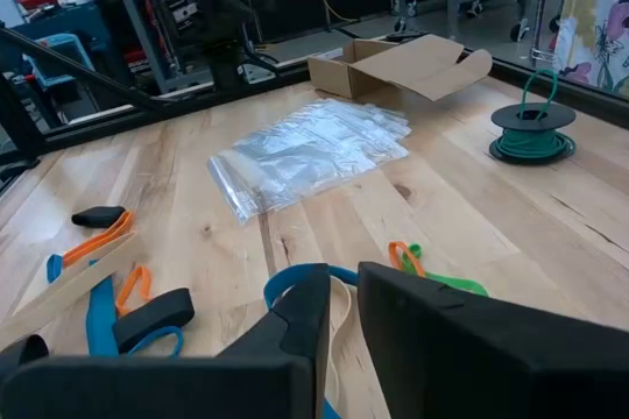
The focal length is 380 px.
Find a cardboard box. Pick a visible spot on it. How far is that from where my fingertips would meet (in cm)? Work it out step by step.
Where the fingertips would meet: pixel (344, 276), depth: about 10.9 cm
Cardboard box: pixel (415, 65), depth: about 51.2 cm
Forward = object depth - fingertip depth = 51.2 - 10.9 = 40.3 cm
Right of the fingertips: about 13.6 cm
Down from the fingertips: about -21.8 cm
Total distance = sqrt(forward^2 + right^2 + down^2) = sqrt(40.3^2 + 13.6^2 + (-21.8)^2) = 47.8 cm
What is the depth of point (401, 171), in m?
0.37
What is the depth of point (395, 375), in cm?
7.6
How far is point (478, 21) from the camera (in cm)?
350.8
